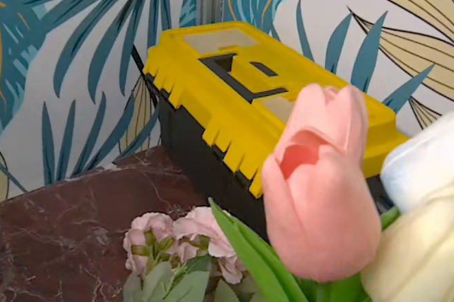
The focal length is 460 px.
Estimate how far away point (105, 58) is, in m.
0.718
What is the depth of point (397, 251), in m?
0.147
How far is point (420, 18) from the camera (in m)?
0.518
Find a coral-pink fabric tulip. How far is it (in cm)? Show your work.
Position in the image: (323, 221)
Opposite edges: (263, 189), (364, 177)
Apparent size = sqrt((364 - 263)^2 + (189 - 177)^2) = 102 px
Real size ≈ 2.8 cm
Distance from the camera = focal length * real size / apparent size = 460 * 2.8 / 102 = 12.6 cm
